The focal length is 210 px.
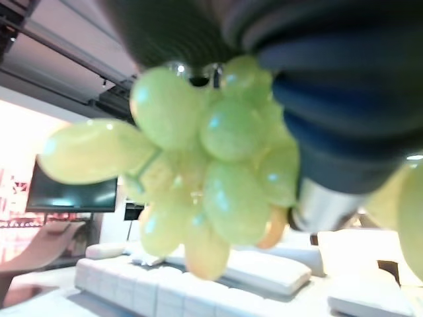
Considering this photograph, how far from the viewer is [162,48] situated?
60 millimetres

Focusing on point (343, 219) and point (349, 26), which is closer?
point (349, 26)

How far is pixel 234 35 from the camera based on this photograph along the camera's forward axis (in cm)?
4.9

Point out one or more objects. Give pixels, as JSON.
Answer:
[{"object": "grapes", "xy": [218, 172]}]

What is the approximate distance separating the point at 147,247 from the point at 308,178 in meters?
0.081

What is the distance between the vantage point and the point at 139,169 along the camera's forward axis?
0.071 m

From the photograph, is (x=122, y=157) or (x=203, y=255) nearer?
(x=122, y=157)

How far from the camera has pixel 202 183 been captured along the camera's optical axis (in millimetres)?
79

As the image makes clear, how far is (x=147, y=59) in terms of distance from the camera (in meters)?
0.065

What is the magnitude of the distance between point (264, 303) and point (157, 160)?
1404 millimetres

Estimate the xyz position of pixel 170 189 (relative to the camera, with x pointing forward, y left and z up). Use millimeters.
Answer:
(83, 18, -7)

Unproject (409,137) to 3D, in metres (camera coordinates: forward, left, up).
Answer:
(0.039, -0.037, 0.007)

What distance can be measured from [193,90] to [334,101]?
0.045 meters

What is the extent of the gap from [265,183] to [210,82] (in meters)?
0.041

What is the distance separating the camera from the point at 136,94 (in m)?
0.067

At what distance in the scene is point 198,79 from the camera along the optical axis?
0.073 metres

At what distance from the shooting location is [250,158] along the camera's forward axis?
7.1cm
